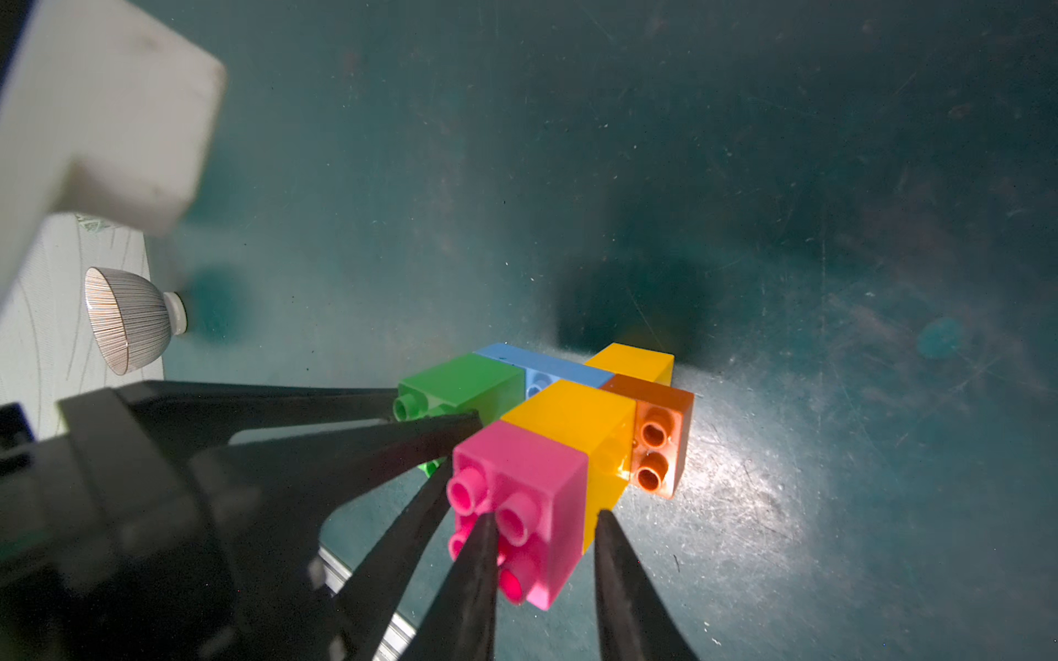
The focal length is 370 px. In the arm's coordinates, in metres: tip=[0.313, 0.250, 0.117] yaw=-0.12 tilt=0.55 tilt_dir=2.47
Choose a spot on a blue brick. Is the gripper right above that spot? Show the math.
Blue brick: at (545, 368)
Spot straight below the gripper: (536, 537)
Error right in the picture ≈ -0.025 m (measured parallel to the ground, though from here the point appears right of the landing spot)
Error up in the picture ≈ 0.024 m
Picture right, in the arm's axes = (cos(yaw), sin(yaw)) = (cos(-0.12), sin(-0.12)) = (0.993, -0.120)
Picture up, in the arm's axes = (-sin(yaw), cos(yaw)) = (0.120, 0.993)
Move = error right × picture right + error up × picture up = -0.025 × (0.993, -0.120) + 0.024 × (0.120, 0.993) = (-0.022, 0.027) m
Target = tip + move = (0.313, 0.250) + (-0.022, 0.027) = (0.291, 0.277) m
Length of the move = √((-0.022)² + 0.027²) = 0.035 m
Lined up (within 0.02 m)? 0.035 ≥ 0.02, so no
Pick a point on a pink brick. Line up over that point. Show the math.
Pink brick: at (519, 473)
Spot straight below the gripper: (536, 537)
Error right in the picture ≈ 0.000 m
Error up in the picture ≈ 0.020 m
Picture right, in the arm's axes = (cos(yaw), sin(yaw)) = (cos(-0.12), sin(-0.12)) = (0.993, -0.120)
Picture up, in the arm's axes = (-sin(yaw), cos(yaw)) = (0.120, 0.993)
Move = error right × picture right + error up × picture up = 0.000 × (0.993, -0.120) + 0.020 × (0.120, 0.993) = (0.002, 0.020) m
Target = tip + move = (0.313, 0.250) + (0.002, 0.020) = (0.315, 0.270) m
Length of the move = √(0.002² + 0.020²) = 0.02010 m
Lined up before moving (within 0.02 m)? 0.02010 ≥ 0.02, so no
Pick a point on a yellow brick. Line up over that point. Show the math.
Yellow brick: at (582, 416)
Spot straight below the gripper: (536, 537)
Error right in the picture ≈ 0.002 m
Error up in the picture ≈ 0.021 m
Picture right, in the arm's axes = (cos(yaw), sin(yaw)) = (cos(-0.12), sin(-0.12)) = (0.993, -0.120)
Picture up, in the arm's axes = (-sin(yaw), cos(yaw)) = (0.120, 0.993)
Move = error right × picture right + error up × picture up = 0.002 × (0.993, -0.120) + 0.021 × (0.120, 0.993) = (0.005, 0.021) m
Target = tip + move = (0.313, 0.250) + (0.005, 0.021) = (0.318, 0.271) m
Length of the move = √(0.005² + 0.021²) = 0.022 m
Lined up before moving (within 0.02 m)? 0.022 ≥ 0.02, so no
